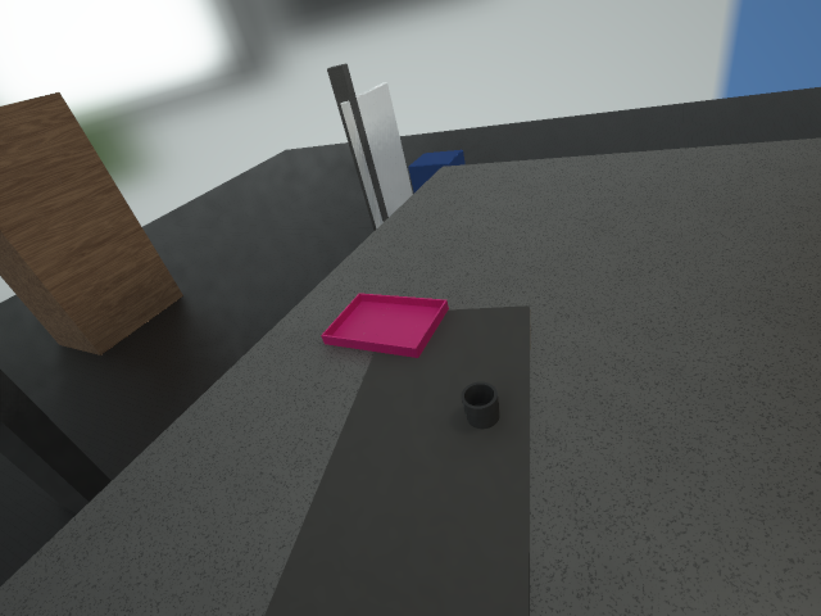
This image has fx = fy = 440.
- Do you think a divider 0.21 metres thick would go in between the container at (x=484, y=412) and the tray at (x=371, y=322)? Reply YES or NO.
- NO
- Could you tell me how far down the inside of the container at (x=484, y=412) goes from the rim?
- 0.03 metres
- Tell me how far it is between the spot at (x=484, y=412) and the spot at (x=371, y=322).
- 0.27 metres
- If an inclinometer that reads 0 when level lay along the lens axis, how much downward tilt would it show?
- 33°
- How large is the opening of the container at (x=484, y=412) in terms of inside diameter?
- 0.03 metres
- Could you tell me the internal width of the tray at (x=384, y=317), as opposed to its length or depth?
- 0.10 metres
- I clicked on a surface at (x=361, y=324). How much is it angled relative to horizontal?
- 0°
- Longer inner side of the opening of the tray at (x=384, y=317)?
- 0.15 metres
